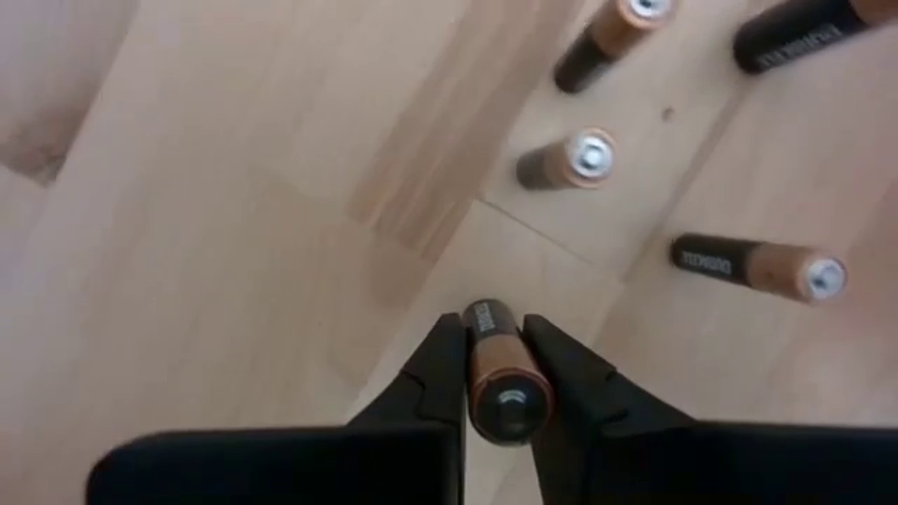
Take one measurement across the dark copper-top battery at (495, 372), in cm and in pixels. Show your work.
Actual span ≈ 1.1 cm
Endpoints: (471, 374), (539, 370)
Apparent span = sqrt((539 - 471)^2 + (374 - 370)^2) = 68 px
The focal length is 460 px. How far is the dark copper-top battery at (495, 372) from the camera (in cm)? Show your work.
Depth = focal length * actual span / apparent span = 460 * 1.1 / 68 = 7.4 cm
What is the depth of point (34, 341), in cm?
11.2
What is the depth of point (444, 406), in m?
0.064
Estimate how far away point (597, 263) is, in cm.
11.4
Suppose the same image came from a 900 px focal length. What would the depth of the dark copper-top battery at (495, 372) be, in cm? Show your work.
Depth = focal length * actual span / apparent span = 900 * 1.1 / 68 = 14.6 cm
